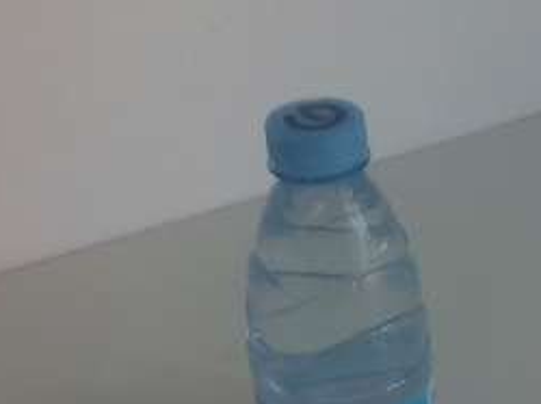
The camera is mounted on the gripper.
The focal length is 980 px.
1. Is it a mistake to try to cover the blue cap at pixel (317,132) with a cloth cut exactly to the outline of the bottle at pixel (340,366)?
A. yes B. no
B.
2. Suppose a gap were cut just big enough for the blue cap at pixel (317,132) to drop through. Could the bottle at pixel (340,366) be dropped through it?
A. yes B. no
B.
